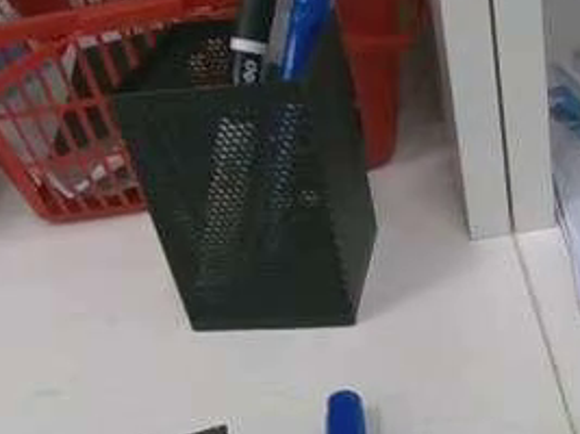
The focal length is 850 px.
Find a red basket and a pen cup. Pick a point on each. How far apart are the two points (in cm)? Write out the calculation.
Red basket: pixel (31, 37), depth ≈ 37.4 cm
Pen cup: pixel (253, 172), depth ≈ 31.1 cm
Difference across the image ≈ 12.6 cm
Depth difference = 37.4 - 31.1 = 6.3 cm
Total distance = √(difference across the image² + depth difference²) = √(12.6² + 6.3²) = 14.1 cm
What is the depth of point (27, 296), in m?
0.40
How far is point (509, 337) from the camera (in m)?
0.33
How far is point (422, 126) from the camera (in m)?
0.48
